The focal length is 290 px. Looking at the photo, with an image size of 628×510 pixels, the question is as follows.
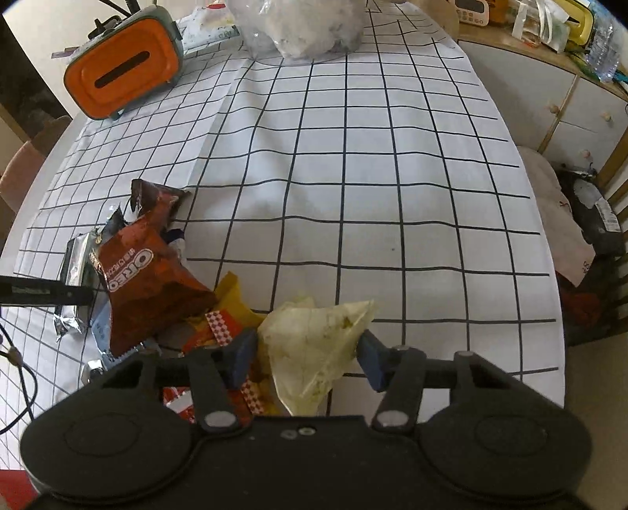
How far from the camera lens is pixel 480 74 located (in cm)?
37.0

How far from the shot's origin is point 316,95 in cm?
30.4

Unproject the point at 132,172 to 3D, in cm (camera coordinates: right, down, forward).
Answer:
(-21.7, -11.6, 30.1)

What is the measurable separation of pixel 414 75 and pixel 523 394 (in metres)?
0.383

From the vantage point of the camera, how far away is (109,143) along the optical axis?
34.8 centimetres

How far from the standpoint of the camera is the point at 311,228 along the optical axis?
0.229m

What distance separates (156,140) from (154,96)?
0.475 ft

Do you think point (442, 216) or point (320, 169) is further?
point (320, 169)

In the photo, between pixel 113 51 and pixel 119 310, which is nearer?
pixel 119 310

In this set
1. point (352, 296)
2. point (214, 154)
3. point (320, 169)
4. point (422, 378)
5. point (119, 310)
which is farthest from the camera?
point (214, 154)

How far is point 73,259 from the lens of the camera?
238mm

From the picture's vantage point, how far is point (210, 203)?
257mm

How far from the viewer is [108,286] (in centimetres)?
16.0

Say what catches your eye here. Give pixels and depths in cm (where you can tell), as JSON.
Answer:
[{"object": "clear plastic bag", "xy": [309, 23]}, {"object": "pale yellow bag", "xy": [314, 345], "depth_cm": 12.5}, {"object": "Oreo bag", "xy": [145, 278], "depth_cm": 16.4}]

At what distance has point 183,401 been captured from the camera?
0.518 feet

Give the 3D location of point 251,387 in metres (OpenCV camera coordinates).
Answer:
(-0.028, 0.061, 0.137)

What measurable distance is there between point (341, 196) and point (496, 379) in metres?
0.196

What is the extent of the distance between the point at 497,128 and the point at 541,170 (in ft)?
1.293
